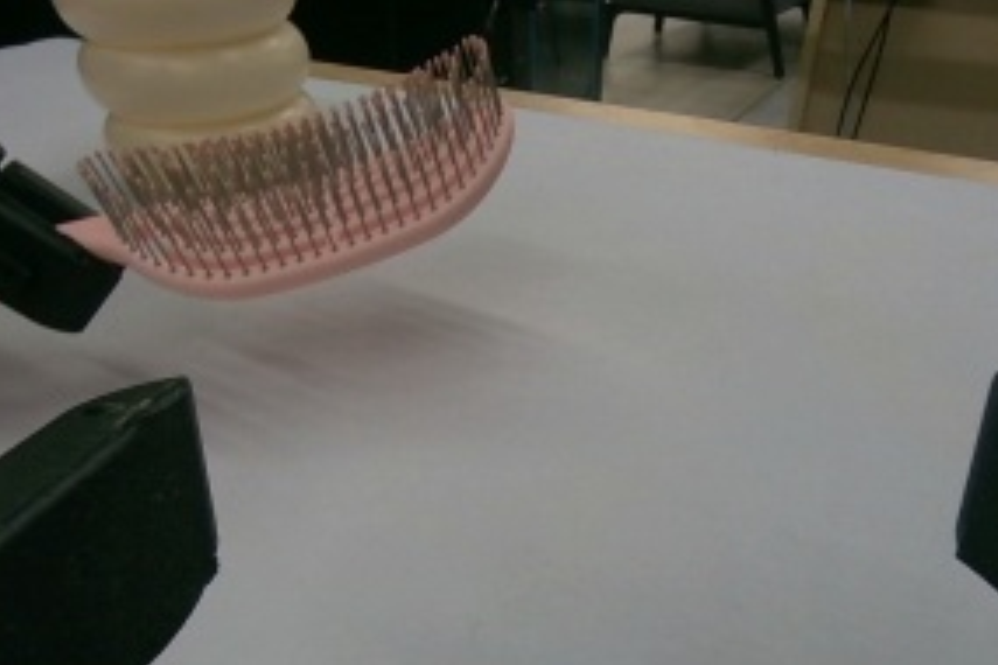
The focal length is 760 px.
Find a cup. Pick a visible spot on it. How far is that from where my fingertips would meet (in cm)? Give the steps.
Where the fingertips would meet: pixel (591, 460), depth: about 11.2 cm
Cup: pixel (194, 64), depth: about 32.5 cm
Ahead = object depth - fingertip depth = 32.5 - 11.2 = 21.3 cm
Right of the fingertips: about -15.3 cm
Down from the fingertips: about -15.7 cm
Total distance = sqrt(ahead^2 + right^2 + down^2) = sqrt(21.3^2 + (-15.3)^2 + (-15.7)^2) = 30.6 cm
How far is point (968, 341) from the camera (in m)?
0.256
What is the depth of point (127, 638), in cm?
7.2
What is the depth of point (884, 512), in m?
0.193
